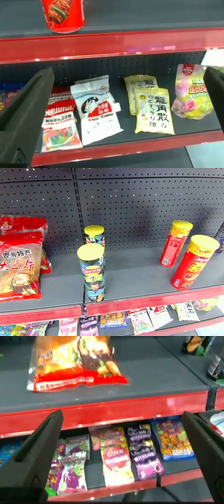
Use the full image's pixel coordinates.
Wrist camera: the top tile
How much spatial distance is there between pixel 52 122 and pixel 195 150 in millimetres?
867

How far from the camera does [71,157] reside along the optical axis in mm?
644

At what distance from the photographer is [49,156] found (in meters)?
0.630

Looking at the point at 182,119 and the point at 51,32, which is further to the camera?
the point at 182,119

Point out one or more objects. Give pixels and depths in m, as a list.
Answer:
- red can (61,1): 0.288 m

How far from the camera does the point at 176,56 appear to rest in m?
0.850

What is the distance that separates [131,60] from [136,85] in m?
0.110

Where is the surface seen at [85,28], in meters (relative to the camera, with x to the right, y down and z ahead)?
(-0.046, -0.094, 0.337)

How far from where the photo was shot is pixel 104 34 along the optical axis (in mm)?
334

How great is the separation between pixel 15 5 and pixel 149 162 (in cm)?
91.4

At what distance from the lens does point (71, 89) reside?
0.720 metres

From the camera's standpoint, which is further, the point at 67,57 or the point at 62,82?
the point at 62,82

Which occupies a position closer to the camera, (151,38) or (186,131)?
(151,38)

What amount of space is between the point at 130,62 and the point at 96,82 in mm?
185

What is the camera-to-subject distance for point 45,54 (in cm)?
33.3

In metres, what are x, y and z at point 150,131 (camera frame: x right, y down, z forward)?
(0.131, 0.160, 0.668)

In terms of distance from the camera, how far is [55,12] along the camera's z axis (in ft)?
0.982

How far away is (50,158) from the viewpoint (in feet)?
2.080
